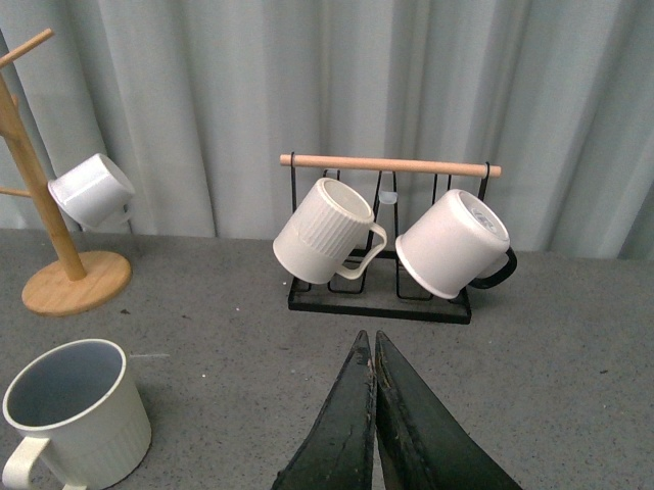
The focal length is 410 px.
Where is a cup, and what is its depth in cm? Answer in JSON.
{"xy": [332, 219], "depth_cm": 42.3}
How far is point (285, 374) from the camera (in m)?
0.427
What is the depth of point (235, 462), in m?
0.346
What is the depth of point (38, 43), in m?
0.401
